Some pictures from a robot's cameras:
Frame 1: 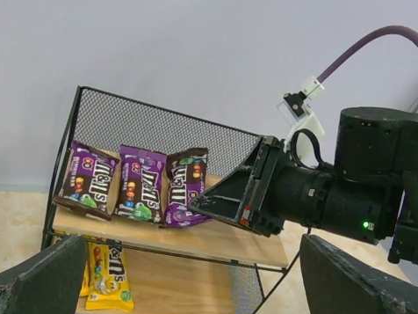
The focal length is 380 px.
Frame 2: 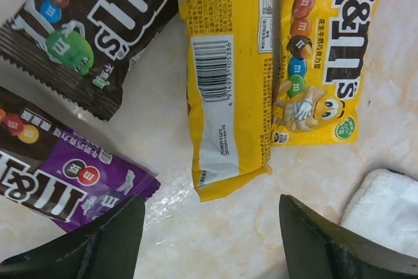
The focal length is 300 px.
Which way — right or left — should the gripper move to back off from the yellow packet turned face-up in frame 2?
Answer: left
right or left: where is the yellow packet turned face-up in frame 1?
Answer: left
